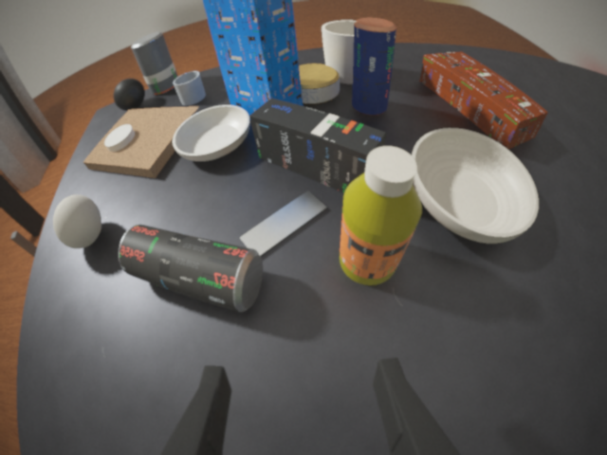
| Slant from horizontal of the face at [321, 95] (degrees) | 90 |
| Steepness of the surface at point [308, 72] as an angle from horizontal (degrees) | 0 |
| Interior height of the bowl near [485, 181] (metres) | 0.04 |
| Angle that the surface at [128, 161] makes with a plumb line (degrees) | 88 |
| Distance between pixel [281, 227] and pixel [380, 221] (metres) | 0.13 |
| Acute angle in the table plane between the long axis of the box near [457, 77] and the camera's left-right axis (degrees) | 66 |
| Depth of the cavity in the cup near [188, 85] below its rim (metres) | 0.04 |
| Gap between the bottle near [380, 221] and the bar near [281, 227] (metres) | 0.04 |
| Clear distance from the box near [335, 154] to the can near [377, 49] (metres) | 0.10 |
